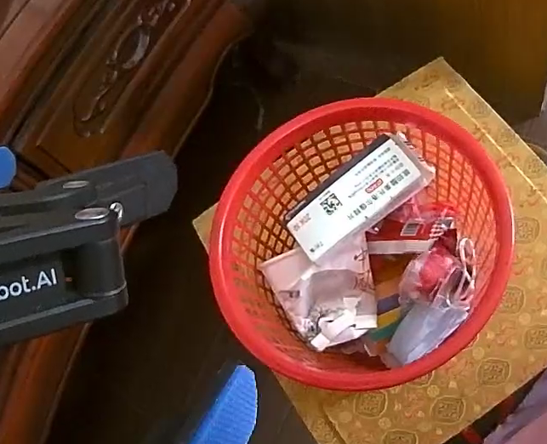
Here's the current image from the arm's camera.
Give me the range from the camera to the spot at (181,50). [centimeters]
~61.5 centimeters

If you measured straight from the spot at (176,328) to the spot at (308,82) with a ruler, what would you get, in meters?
~0.440 meters

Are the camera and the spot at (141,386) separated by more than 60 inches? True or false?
False

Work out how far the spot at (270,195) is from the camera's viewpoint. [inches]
~16.7 inches

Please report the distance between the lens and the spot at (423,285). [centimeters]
~38.9 centimeters

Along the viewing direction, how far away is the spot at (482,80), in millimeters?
~682 millimeters

